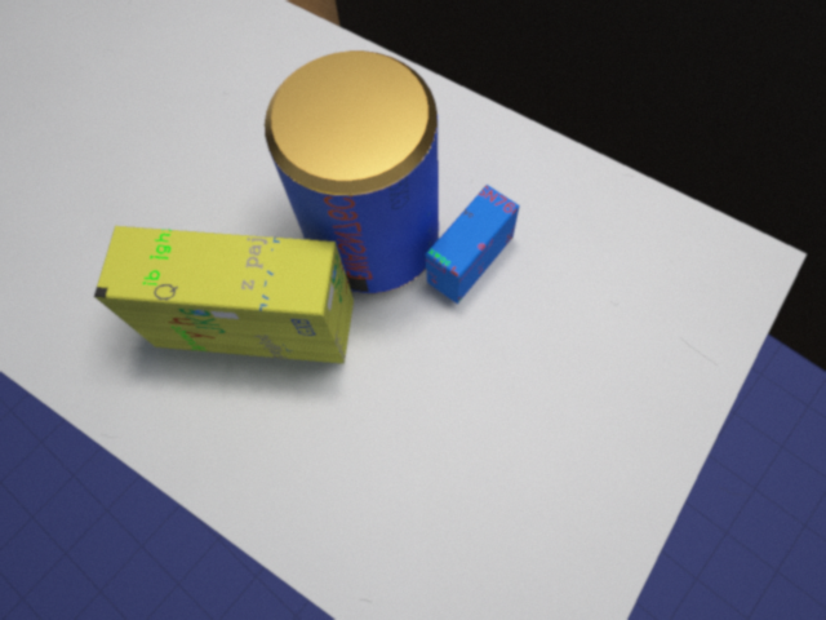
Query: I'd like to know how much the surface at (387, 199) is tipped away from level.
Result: 90 degrees.
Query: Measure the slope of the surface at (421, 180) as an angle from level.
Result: 90 degrees.
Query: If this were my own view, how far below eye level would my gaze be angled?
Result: 68 degrees.
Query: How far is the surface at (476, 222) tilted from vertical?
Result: 90 degrees.
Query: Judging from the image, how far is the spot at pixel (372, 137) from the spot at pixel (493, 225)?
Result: 4 in.
